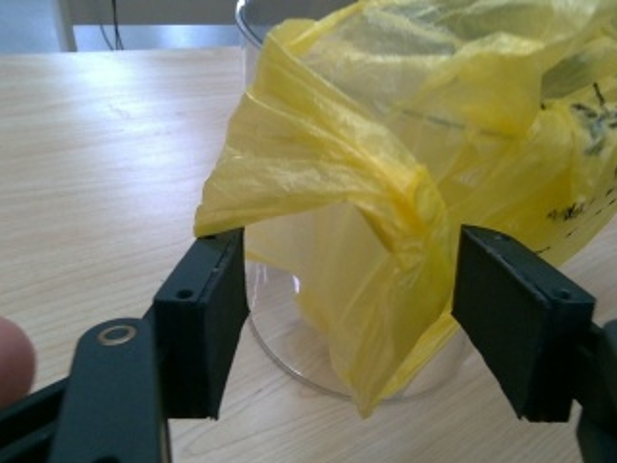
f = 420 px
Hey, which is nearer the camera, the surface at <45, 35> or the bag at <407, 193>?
bag at <407, 193>
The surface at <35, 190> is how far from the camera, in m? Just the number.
0.292
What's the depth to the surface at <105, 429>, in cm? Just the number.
5.1
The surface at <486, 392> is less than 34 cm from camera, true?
Yes
